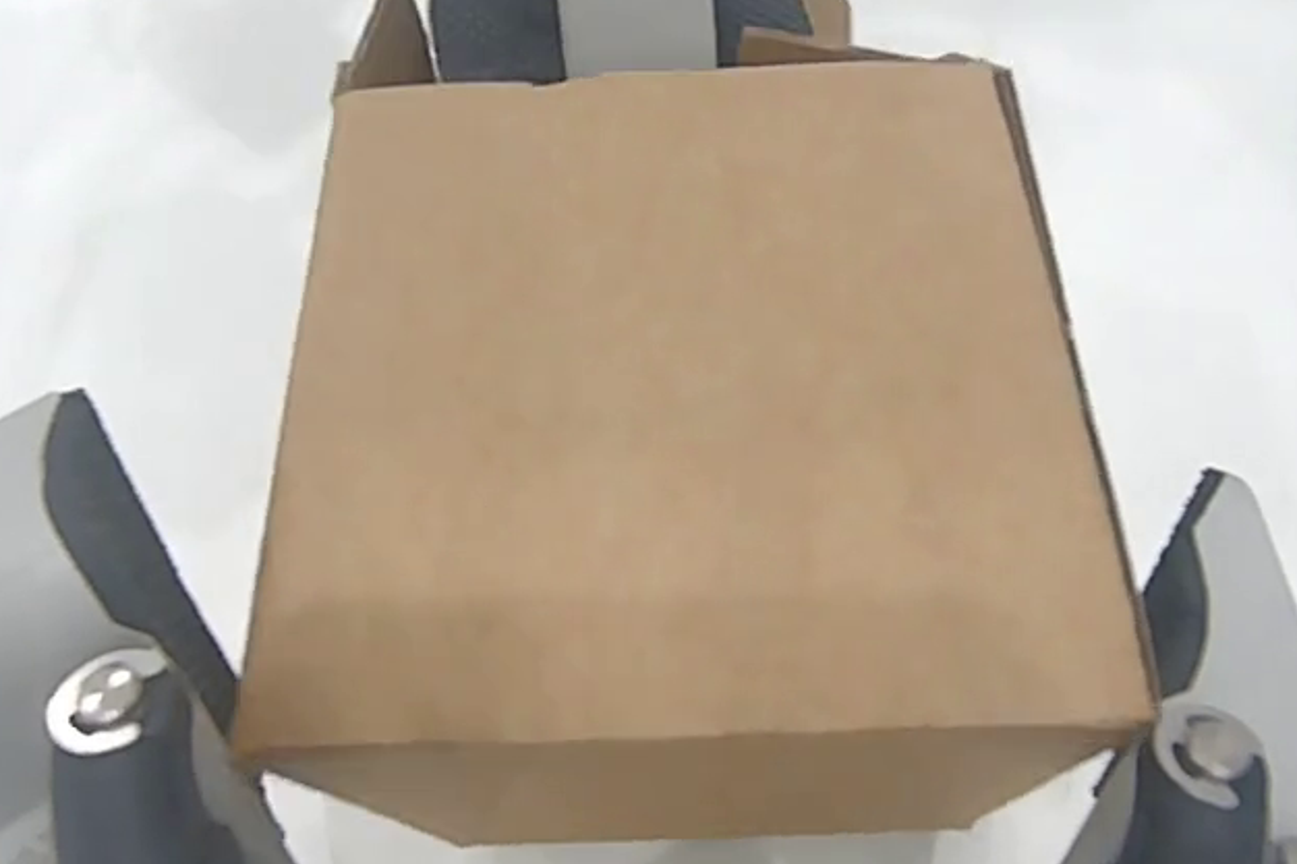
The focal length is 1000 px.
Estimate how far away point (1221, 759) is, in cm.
8.3
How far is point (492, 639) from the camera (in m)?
0.092
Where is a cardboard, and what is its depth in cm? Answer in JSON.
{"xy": [690, 487], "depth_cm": 9.7}
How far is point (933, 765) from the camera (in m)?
0.100
